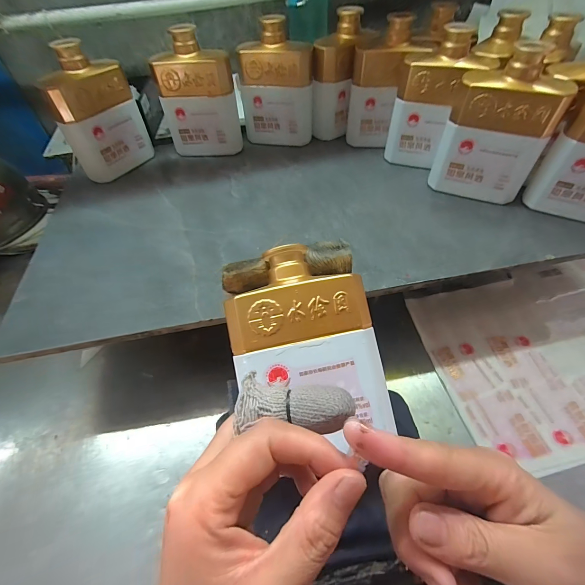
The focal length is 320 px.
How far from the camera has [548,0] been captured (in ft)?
2.251

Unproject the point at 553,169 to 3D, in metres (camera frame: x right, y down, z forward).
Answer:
(0.313, -0.148, 0.379)

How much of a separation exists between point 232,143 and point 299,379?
437 millimetres

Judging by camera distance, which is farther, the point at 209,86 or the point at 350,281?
the point at 209,86

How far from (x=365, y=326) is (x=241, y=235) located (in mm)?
231

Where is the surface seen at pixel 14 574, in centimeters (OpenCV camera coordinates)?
(-26.7, 27.1, 30.4)

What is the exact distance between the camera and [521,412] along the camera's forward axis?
0.376 meters

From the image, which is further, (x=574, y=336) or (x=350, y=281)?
(x=574, y=336)

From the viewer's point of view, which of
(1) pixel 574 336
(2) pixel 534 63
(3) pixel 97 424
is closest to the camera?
(2) pixel 534 63

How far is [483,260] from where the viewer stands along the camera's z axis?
0.369 meters

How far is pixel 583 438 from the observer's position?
1.153 ft

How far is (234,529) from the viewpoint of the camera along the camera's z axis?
0.128 meters

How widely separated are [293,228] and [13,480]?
433 millimetres

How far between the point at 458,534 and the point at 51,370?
0.461m

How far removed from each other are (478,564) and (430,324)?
1.142 ft

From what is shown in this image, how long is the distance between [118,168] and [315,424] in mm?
511

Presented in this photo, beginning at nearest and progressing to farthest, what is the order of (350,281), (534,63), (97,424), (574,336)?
(350,281) → (534,63) → (97,424) → (574,336)

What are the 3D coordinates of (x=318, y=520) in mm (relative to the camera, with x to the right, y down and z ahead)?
(10, 89, 123)

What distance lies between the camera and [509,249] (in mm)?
377

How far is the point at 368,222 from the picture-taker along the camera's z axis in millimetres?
414

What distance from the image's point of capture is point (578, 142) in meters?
0.345

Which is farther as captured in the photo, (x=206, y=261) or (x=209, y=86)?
(x=209, y=86)

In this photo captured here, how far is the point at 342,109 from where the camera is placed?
51.9 cm
